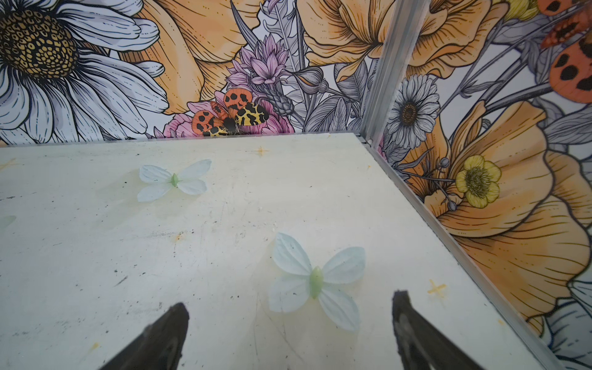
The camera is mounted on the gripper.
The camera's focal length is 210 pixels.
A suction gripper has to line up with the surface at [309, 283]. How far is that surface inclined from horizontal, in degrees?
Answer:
3
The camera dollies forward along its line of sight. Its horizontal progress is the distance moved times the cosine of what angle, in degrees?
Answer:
40
